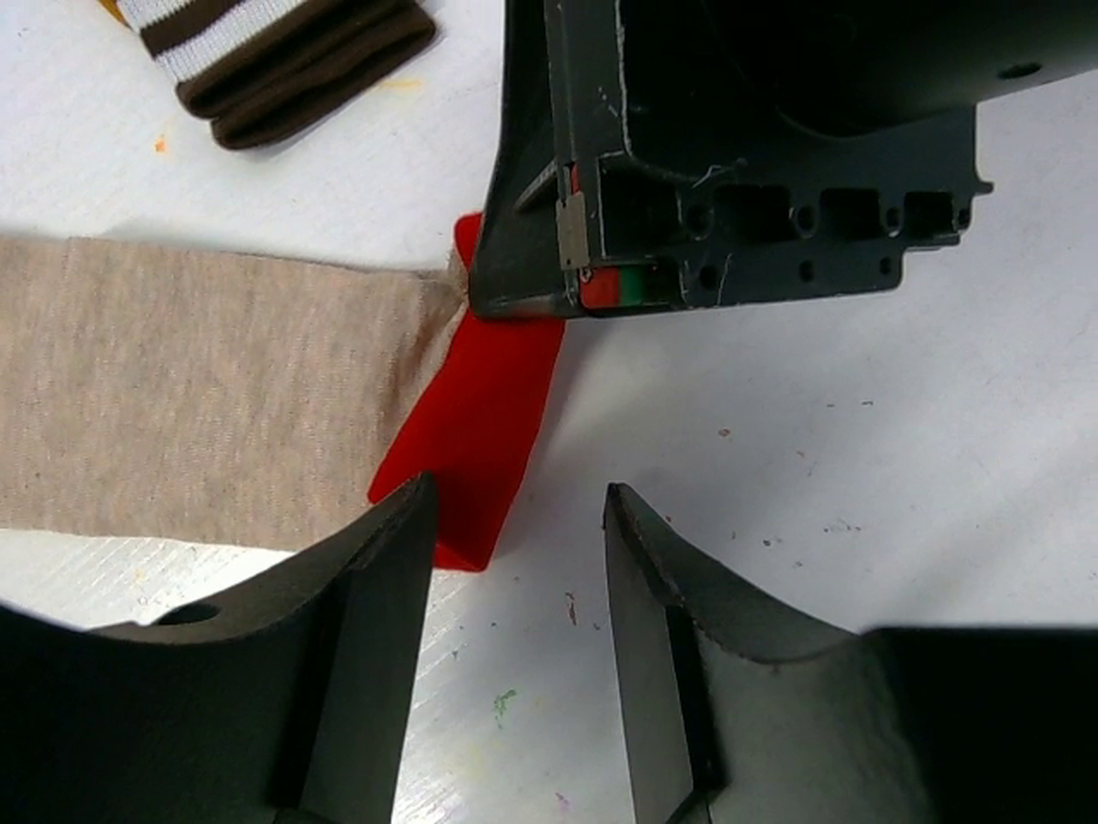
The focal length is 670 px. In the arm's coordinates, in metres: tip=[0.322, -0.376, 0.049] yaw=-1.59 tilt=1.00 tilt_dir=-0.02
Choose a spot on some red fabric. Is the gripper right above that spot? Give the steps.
Red fabric: pixel (470, 430)
Going straight down, the gripper lands at: (526, 496)
Error right in the picture ≈ -0.013 m
Error up in the picture ≈ 0.016 m
Picture right, in the arm's axes = (cos(yaw), sin(yaw)) = (cos(-1.59), sin(-1.59)) = (-0.019, -1.000)
Picture up, in the arm's axes = (-sin(yaw), cos(yaw)) = (1.000, -0.019)
Move = error right × picture right + error up × picture up = -0.013 × (-0.019, -1.000) + 0.016 × (1.000, -0.019) = (0.016, 0.013) m
Goal = tip + move = (0.322, -0.376) + (0.016, 0.013) = (0.338, -0.363) m
Distance to move = √(0.016² + 0.013²) = 0.021 m
Lined up (within 0.02 m)? 0.021 ≥ 0.02, so no
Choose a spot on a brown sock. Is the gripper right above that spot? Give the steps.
Brown sock: pixel (261, 67)
Going straight down, the gripper lands at: (526, 496)
Error right in the picture ≈ -0.073 m
Error up in the picture ≈ 0.115 m
Picture right, in the arm's axes = (cos(yaw), sin(yaw)) = (cos(-1.59), sin(-1.59)) = (-0.019, -1.000)
Picture up, in the arm's axes = (-sin(yaw), cos(yaw)) = (1.000, -0.019)
Move = error right × picture right + error up × picture up = -0.073 × (-0.019, -1.000) + 0.115 × (1.000, -0.019) = (0.116, 0.071) m
Goal = tip + move = (0.322, -0.376) + (0.116, 0.071) = (0.438, -0.305) m
Distance to move = √(0.116² + 0.071²) = 0.136 m
Lined up (within 0.02 m)? 0.136 ≥ 0.02, so no
